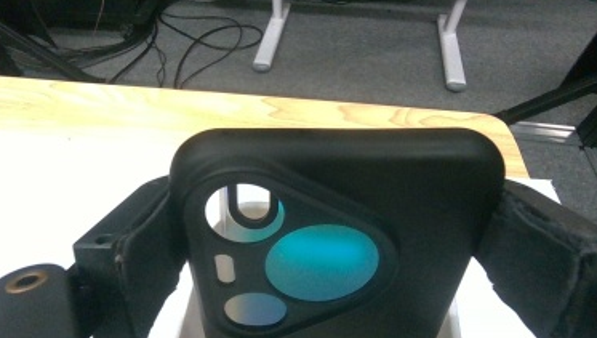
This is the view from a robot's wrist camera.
**Question:** Point (583, 282) and point (413, 16): which one is nearer to the camera?
**Answer:** Point (583, 282)

**Question:** What is the Euclidean distance between the black phone case at (338, 247) and point (194, 215) in centimetres?
**Answer:** ~4 cm

**Question:** How far is the black phone case at (338, 247) from where the picture was taken in centimetres?
**Answer:** ~9 cm

**Question:** How far away does point (194, 215) sit from the point where this was shot in centimetres?
**Answer:** ~8 cm

**Question:** What's the distance to point (319, 228) from the camera position in centimetres?
**Answer:** ~8 cm

